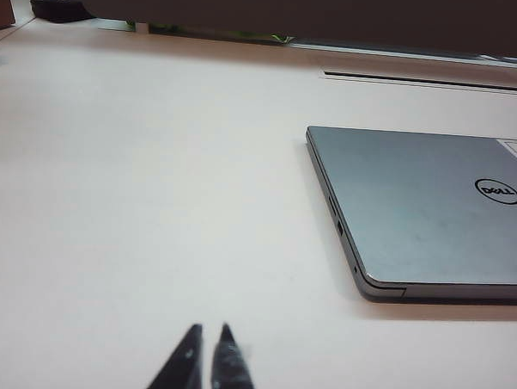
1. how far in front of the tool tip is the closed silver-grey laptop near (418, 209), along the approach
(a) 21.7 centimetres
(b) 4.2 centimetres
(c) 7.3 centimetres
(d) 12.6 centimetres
a
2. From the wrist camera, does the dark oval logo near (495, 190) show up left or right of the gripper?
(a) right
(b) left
a
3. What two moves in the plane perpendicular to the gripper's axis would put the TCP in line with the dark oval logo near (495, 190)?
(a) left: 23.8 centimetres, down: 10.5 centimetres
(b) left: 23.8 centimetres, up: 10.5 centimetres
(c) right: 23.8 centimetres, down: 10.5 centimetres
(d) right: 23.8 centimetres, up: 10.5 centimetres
c
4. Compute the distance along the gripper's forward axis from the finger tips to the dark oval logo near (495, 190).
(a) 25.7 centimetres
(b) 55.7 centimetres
a
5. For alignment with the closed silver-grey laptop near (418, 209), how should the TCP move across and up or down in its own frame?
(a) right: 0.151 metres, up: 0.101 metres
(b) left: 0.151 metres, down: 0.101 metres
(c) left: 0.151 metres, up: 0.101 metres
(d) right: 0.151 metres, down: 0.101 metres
d
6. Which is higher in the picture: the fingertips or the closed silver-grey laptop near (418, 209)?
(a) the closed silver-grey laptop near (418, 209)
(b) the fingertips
a
